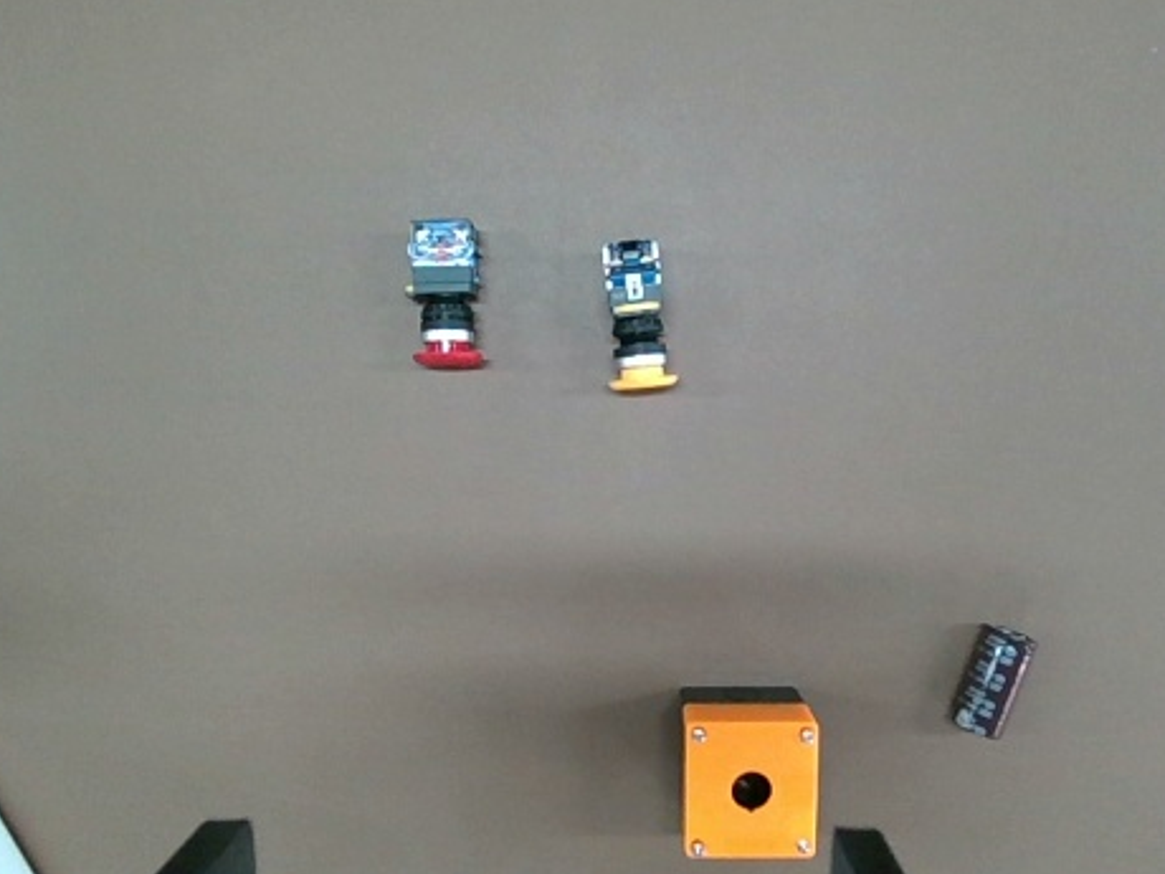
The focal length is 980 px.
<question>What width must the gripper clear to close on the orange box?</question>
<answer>About 7.1 cm.</answer>
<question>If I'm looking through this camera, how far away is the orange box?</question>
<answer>About 53.0 cm.</answer>
